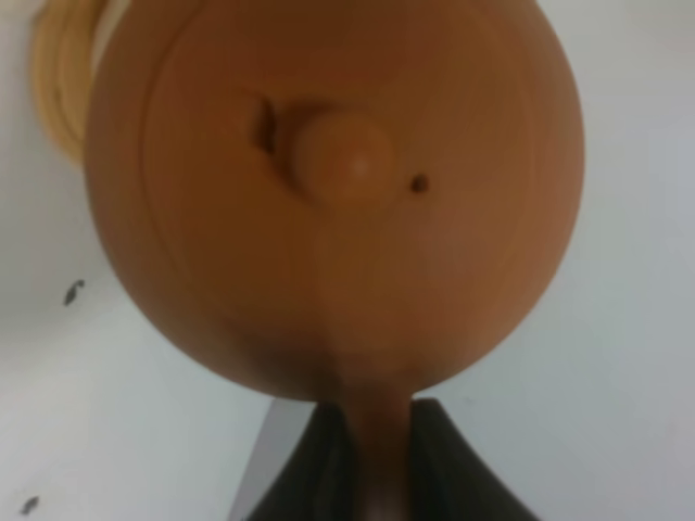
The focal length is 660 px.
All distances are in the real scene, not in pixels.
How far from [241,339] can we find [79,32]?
4.13 inches

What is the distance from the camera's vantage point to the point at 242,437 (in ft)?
1.403

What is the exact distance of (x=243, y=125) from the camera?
0.352 feet

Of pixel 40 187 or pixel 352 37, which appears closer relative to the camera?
pixel 352 37

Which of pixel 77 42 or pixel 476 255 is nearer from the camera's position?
pixel 476 255

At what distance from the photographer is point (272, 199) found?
0.353 ft

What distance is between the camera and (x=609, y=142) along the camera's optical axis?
35.1 cm

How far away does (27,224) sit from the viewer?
19.1 cm

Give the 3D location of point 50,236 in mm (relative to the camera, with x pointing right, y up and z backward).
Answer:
(-90, 8, -201)

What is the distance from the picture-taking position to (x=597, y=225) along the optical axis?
364mm

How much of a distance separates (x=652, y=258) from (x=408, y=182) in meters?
0.299

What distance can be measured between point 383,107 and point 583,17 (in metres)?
0.274

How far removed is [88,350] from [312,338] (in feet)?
0.530

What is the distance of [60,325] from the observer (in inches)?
8.76

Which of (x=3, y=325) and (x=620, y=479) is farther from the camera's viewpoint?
(x=620, y=479)

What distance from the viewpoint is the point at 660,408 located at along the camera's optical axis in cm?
38.7

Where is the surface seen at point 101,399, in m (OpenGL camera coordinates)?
(-0.098, -0.055, -0.264)
